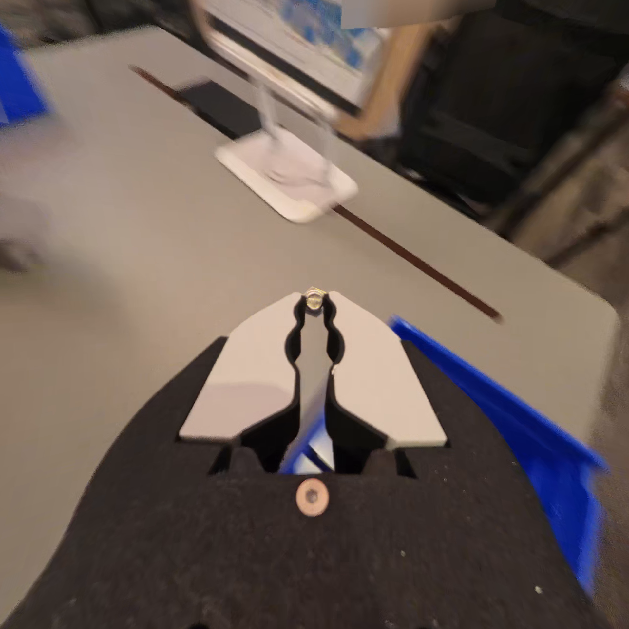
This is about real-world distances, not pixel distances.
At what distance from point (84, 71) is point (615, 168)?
331.4 centimetres

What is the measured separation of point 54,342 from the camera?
1.008 ft

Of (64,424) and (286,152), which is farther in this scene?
(286,152)

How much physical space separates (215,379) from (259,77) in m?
0.414

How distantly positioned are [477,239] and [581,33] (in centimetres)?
66.7

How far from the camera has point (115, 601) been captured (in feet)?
0.123

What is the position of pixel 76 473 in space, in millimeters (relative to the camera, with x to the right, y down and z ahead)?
(-231, 154, 256)

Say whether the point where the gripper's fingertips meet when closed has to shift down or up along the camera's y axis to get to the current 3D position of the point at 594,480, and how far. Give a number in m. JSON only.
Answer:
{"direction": "down", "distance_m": 0.651}

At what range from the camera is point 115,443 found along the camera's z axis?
0.061 m

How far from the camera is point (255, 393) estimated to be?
0.242ft

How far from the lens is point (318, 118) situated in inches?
12.62

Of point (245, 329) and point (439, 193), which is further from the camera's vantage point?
point (439, 193)

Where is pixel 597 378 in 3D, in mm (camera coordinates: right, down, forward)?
(401, 91, 374)

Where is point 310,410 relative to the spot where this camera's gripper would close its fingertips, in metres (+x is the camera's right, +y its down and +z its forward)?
(-0.004, 0.121, 0.165)

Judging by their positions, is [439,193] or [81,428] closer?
[81,428]

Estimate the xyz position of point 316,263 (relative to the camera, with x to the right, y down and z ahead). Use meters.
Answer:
(0.004, -0.079, 0.406)

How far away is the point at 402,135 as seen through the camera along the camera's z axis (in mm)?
1063

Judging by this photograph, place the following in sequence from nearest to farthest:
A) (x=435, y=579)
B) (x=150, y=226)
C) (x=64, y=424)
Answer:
1. (x=435, y=579)
2. (x=64, y=424)
3. (x=150, y=226)

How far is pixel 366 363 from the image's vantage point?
8.5cm

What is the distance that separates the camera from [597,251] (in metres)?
1.619

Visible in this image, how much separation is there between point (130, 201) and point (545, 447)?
614 millimetres

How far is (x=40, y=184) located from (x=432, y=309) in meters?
0.631

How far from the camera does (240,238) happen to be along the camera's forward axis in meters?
0.411

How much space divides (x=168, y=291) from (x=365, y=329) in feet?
1.102

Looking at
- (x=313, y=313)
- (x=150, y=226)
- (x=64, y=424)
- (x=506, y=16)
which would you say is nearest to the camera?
(x=313, y=313)

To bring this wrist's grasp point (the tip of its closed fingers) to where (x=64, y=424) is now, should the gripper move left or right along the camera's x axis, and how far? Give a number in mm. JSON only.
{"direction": "left", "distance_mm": 259}

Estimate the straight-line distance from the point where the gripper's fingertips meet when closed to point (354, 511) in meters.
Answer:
0.106
